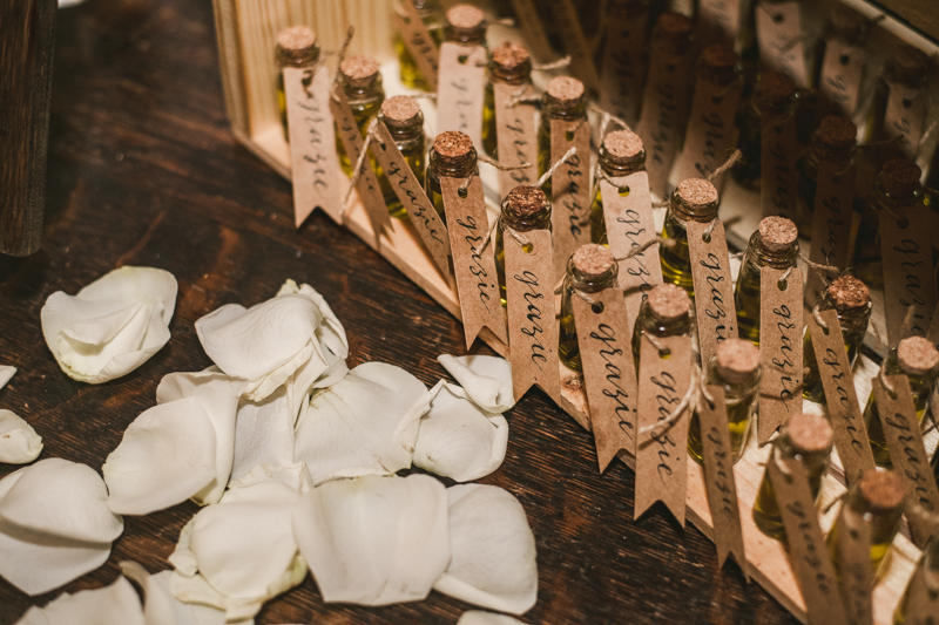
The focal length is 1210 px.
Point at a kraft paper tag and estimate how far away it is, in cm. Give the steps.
Location: (666, 439)
Endpoints: (666, 338), (680, 523)
Span in the image = sqrt((680 - 666)^2 + (523 - 338)^2) = 186 px
True span ≈ 6.2 cm
Distance = focal length * true span / span in the image = 1210 * 6.2 / 186 = 40.3 cm
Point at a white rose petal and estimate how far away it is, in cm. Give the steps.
Location: (375, 537)
Endpoints: (297, 541), (447, 535)
Span in the image = sqrt((447 - 297)^2 + (541 - 535)^2) = 150 px
True span ≈ 4.9 cm
Distance = focal length * true span / span in the image = 1210 * 4.9 / 150 = 39.5 cm
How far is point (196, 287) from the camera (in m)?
0.493
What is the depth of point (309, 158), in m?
0.509
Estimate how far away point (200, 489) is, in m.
0.408
